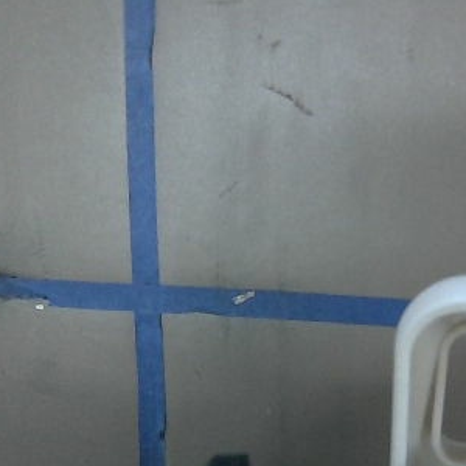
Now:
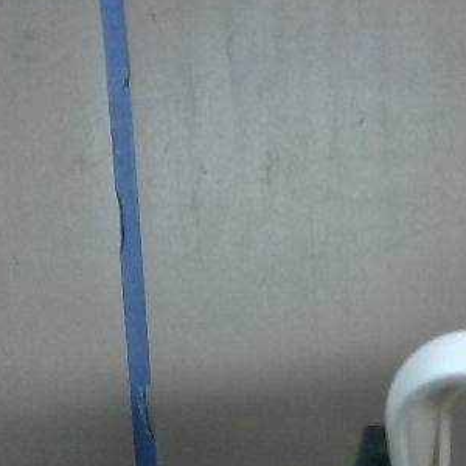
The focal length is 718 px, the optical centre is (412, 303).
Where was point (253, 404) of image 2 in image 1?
out of view
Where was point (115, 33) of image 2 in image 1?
[147, 379]
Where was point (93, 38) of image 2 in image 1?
[120, 379]
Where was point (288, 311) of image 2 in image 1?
out of view
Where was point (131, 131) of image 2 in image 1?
out of view
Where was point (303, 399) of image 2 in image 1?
out of view
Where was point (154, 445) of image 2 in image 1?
out of view
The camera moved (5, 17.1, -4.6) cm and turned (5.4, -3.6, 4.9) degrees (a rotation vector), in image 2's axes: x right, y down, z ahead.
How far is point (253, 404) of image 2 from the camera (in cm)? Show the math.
Same point in image 1: out of view, so can't triangulate
Depth by eye ~ 29.8 cm
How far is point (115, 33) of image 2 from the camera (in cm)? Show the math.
Same point in image 1: (147, 379)
Lens distortion: small
With the camera's turn undone = (147, 379) rotated by (-5.4, 3.6, -4.9) degrees = (204, 466)
Parallax in y = 466 - 33 = 433 px
Pixels from centre = 466 - 303 = 163 px
Depth = (focal length * move down - pixels from centre * move ahead) / parallax = (718 * 17.1 - 163 * (-4.6)) / 433 = (12277.8 - (-749.8)) / 433 = 13027.6 / 433 = 30.1 cm
